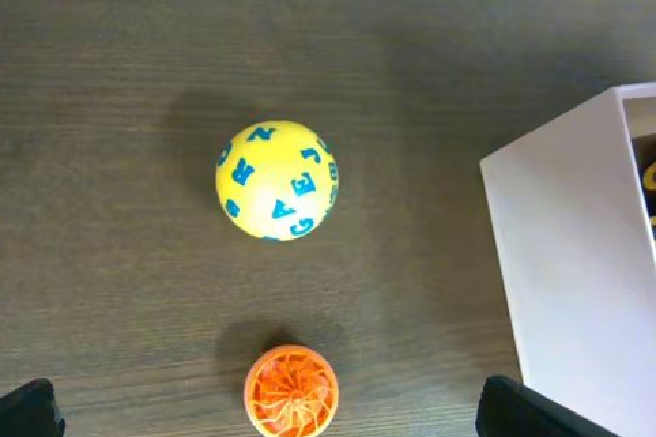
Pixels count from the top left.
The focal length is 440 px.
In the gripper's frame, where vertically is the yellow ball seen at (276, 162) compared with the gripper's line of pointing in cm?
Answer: 1.4 centimeters up
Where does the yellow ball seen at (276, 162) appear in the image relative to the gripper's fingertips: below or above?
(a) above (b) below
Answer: a
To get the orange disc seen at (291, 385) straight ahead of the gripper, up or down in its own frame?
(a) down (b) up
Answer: a
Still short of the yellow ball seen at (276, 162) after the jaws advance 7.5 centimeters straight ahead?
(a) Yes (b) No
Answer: a
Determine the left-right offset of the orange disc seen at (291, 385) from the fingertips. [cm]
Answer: 1.0 centimeters to the right
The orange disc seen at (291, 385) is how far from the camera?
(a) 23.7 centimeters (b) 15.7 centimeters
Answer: a
